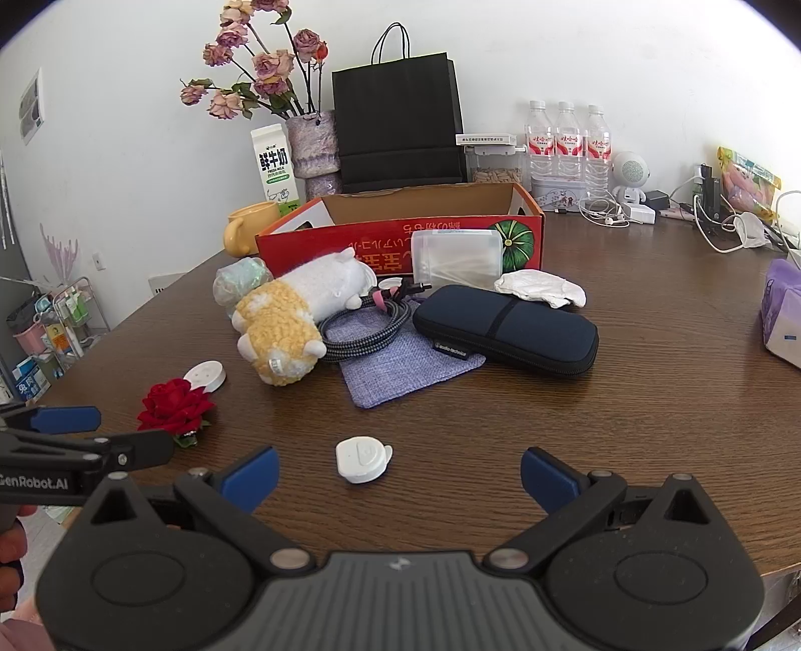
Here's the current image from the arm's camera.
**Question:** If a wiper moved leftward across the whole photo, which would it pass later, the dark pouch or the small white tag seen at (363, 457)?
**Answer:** the small white tag

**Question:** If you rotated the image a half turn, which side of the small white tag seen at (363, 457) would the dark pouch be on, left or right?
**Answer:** left

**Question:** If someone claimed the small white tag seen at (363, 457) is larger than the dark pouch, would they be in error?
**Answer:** yes

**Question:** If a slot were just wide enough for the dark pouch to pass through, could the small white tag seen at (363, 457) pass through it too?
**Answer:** yes

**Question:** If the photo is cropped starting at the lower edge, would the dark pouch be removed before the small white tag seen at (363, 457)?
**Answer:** no

